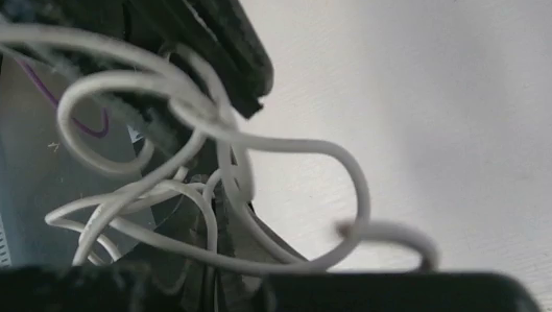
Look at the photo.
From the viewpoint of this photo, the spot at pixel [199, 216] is 103 mm away.
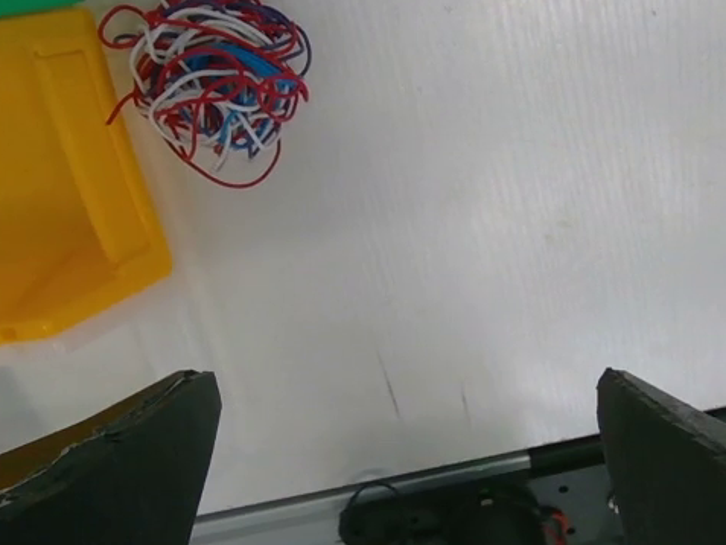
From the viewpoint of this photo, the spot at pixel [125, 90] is 319 mm away.
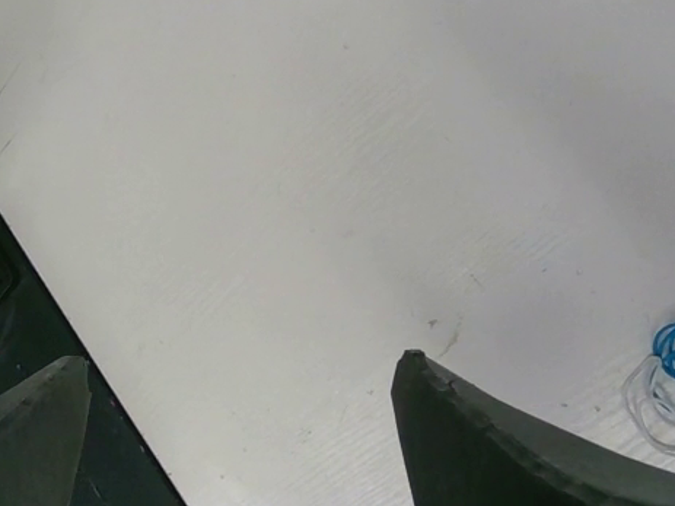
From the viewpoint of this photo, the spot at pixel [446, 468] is 113 mm away.
